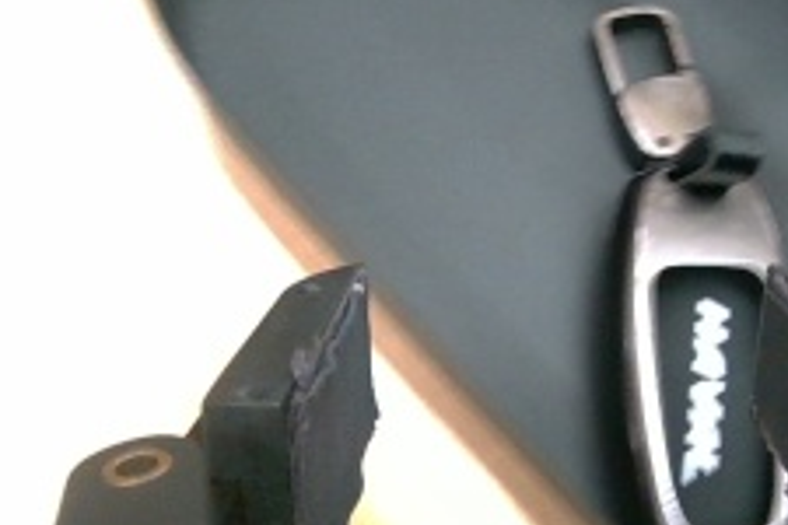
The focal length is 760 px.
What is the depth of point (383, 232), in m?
0.173
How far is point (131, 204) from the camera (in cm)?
17.1
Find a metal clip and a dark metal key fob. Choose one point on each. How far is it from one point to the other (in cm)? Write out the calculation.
Metal clip: at (663, 103), depth: about 18.3 cm
Dark metal key fob: at (705, 246), depth: about 16.0 cm
Offset across the image: about 3.6 cm
Depth offset = 18.3 - 16.0 = 2.3 cm
Distance = sqrt(offset across the image^2 + depth offset^2) = sqrt(3.6^2 + 2.3^2) = 4.3 cm
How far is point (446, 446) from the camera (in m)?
0.162
